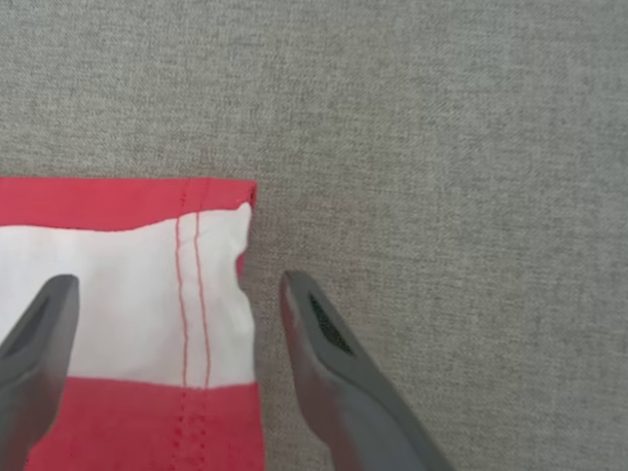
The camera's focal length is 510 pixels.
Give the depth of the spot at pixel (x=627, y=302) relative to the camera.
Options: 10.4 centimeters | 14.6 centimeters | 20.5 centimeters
14.6 centimeters
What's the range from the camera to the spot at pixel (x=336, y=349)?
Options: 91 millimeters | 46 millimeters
91 millimeters
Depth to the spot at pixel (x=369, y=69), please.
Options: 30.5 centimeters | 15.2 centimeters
15.2 centimeters
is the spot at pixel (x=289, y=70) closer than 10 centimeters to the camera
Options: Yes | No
No
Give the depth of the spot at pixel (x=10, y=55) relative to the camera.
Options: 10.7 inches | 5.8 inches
5.8 inches
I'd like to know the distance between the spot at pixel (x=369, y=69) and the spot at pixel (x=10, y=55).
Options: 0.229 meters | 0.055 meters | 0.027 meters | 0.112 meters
0.112 meters
